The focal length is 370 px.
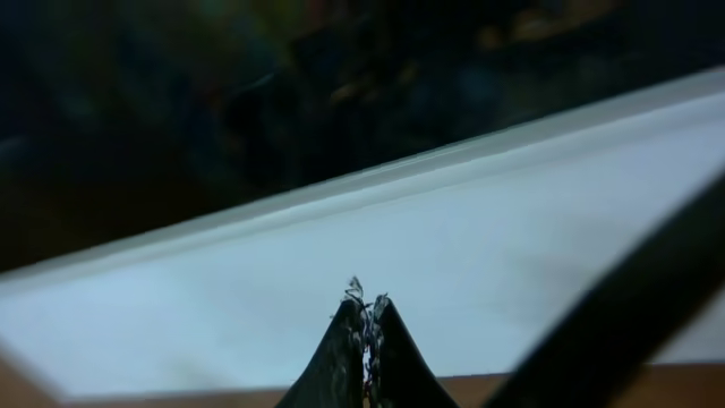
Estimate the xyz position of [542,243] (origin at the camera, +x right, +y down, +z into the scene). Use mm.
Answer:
(218, 48, 436)

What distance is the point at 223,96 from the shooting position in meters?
1.311

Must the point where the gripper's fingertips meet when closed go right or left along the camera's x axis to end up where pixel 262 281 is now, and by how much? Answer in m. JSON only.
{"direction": "left", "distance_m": 0.148}

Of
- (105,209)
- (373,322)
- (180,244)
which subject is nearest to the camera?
(373,322)

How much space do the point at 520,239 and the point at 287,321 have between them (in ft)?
1.255

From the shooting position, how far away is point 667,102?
35.6 centimetres

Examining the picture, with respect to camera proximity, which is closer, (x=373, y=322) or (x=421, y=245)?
(x=373, y=322)

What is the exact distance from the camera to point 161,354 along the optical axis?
2.423 ft

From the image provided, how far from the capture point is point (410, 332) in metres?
0.561

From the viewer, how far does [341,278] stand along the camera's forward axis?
20.76 inches

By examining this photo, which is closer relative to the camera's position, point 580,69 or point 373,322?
point 373,322

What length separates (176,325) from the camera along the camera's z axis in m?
0.674

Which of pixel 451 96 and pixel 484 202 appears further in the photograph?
pixel 451 96

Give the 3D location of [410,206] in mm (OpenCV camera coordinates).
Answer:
(62, 5, 446)

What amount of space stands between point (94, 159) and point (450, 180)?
1691mm

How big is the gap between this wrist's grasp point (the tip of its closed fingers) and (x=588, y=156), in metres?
0.378

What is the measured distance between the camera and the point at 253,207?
53.9cm

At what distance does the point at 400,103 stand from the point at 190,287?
838mm

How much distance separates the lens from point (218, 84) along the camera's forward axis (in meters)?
1.295

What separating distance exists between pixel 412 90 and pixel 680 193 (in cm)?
86.3

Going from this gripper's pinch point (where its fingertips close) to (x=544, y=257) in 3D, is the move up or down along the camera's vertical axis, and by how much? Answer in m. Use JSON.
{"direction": "down", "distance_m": 0.033}

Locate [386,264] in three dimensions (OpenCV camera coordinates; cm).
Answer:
(3.8, 8.4, 49.8)

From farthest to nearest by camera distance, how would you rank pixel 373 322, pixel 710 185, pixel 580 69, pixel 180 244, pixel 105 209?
pixel 105 209 → pixel 580 69 → pixel 180 244 → pixel 710 185 → pixel 373 322

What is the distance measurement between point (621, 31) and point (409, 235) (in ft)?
3.081

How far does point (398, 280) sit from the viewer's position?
0.509 m

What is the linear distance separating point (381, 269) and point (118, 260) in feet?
1.483

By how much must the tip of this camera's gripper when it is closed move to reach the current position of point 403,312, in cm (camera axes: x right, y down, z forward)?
(6.6, 12.6, 44.4)
